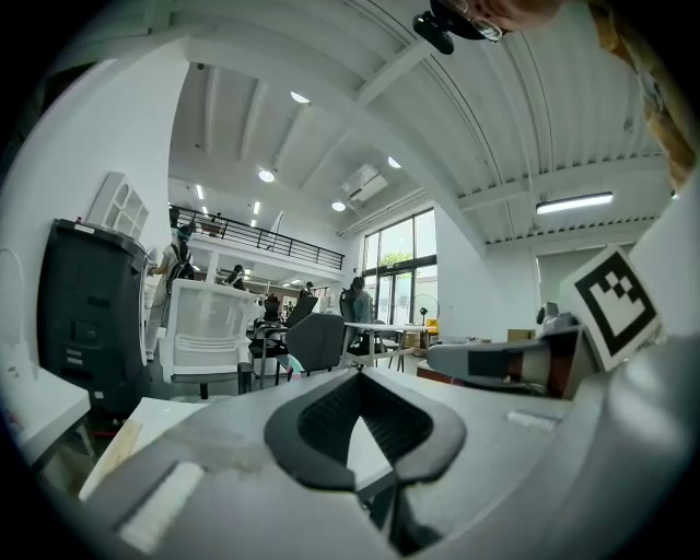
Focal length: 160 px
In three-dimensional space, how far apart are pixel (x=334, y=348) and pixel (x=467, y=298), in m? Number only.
3.388
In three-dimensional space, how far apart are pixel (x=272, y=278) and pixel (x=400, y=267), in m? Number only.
4.899
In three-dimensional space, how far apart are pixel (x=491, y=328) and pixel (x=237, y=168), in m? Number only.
8.444
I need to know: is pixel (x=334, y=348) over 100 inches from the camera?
nope
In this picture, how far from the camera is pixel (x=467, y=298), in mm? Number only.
3221
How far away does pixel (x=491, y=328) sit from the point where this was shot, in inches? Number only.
107.3
